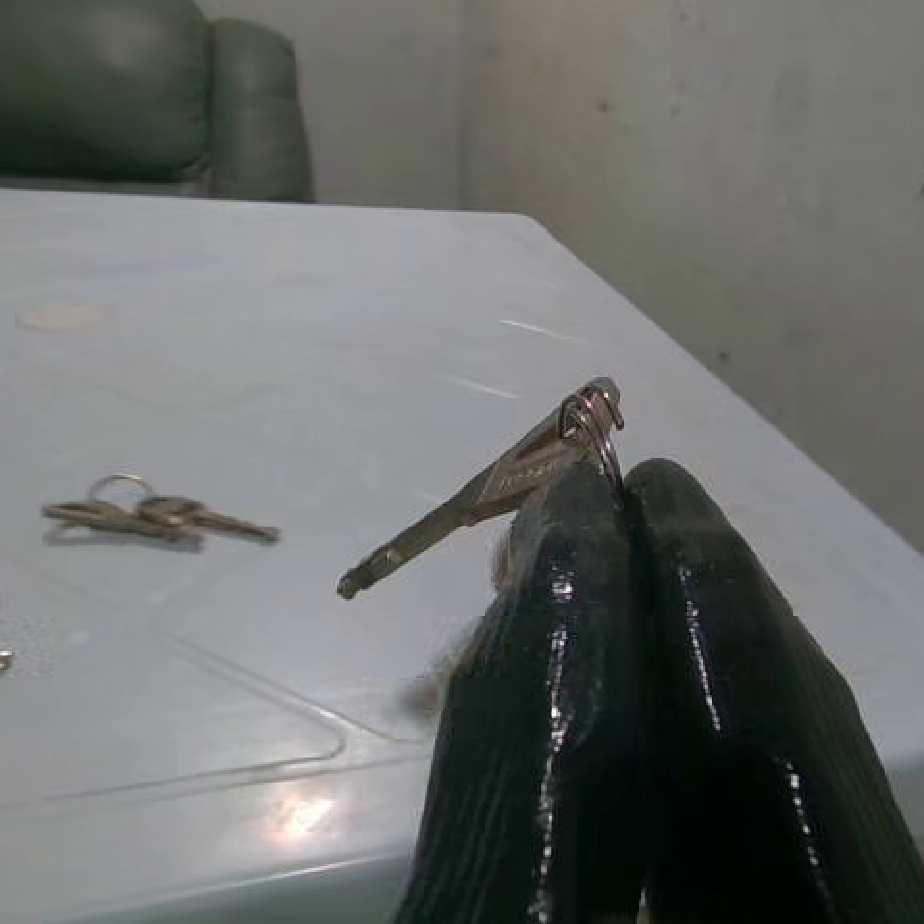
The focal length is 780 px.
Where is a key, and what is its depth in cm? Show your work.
Pixel: (176, 511)
Endpoints: (138, 504), (280, 532)
Size in the image = √((280 − 138)² + (532 − 504)²) = 145 px
True size ≈ 5.6 cm
Depth = focal length × true size / size in the image = 780 × 5.6 / 145 = 30.1 cm
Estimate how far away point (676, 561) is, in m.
0.072
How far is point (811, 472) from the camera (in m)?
0.380
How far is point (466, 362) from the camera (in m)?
0.462
